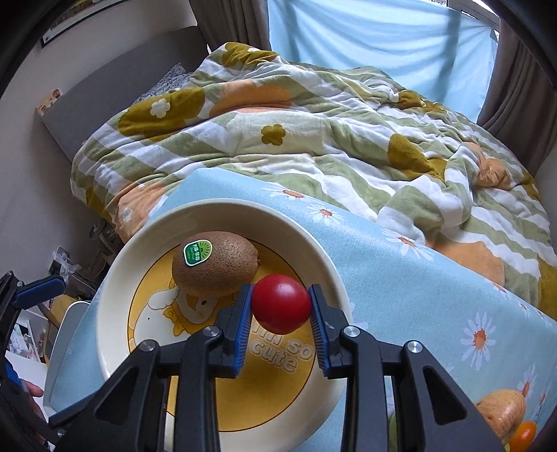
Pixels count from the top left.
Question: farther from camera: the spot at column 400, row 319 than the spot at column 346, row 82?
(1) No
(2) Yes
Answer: (1) No

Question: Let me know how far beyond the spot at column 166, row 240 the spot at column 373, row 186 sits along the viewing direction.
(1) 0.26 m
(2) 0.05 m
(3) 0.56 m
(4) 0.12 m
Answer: (1) 0.26 m

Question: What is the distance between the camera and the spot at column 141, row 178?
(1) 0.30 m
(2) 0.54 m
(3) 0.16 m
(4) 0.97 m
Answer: (2) 0.54 m

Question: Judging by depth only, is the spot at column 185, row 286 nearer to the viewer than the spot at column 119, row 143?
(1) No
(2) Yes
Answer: (2) Yes

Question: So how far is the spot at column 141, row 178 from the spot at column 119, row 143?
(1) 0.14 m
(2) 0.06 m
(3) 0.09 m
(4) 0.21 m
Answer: (4) 0.21 m

